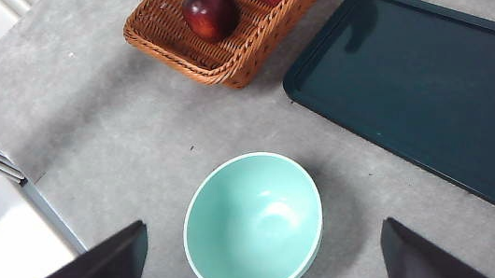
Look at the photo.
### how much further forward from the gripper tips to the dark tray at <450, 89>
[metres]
0.275 m

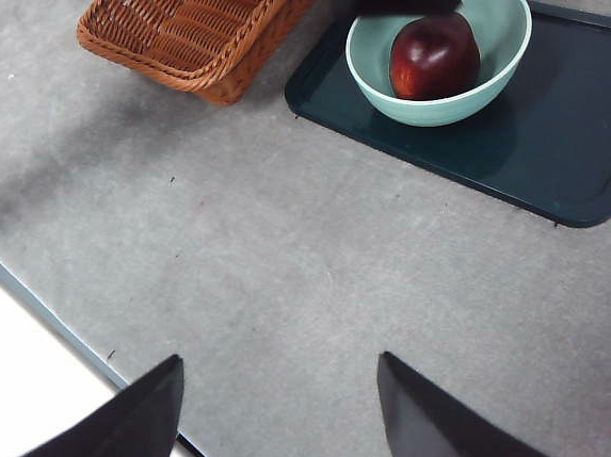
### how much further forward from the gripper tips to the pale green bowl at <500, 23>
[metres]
0.269 m

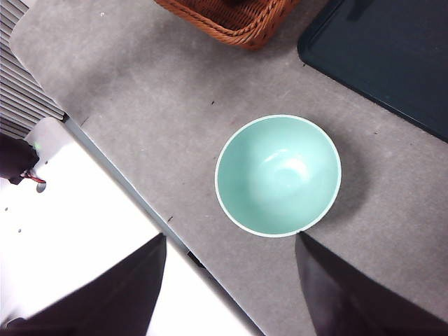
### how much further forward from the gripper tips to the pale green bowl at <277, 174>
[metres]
0.219 m

